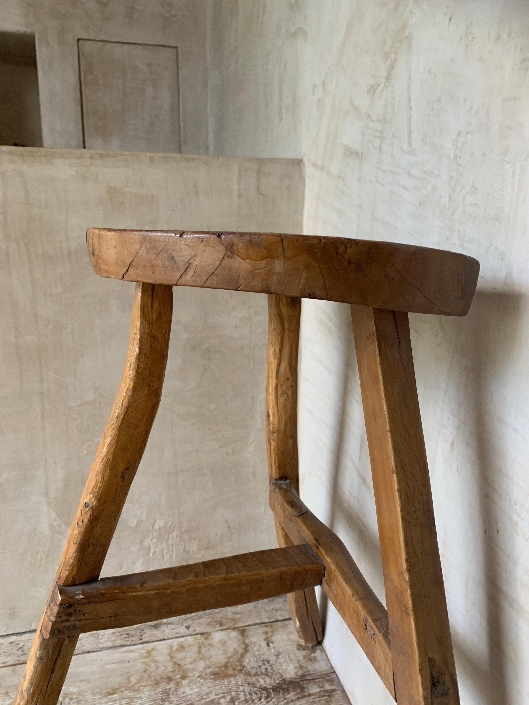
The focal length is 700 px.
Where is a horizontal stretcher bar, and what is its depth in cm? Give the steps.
Location: (179, 589)
Edges: (46, 615), (321, 564)
Apparent size = √((321 − 46)² + (615 − 564)²) = 280 px
True size ≈ 28.0 cm
Distance = focal length × true size / apparent size = 700 × 28.0 / 280 = 70.0 cm
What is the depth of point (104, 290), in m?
0.904
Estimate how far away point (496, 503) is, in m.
0.605
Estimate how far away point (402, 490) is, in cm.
56.4
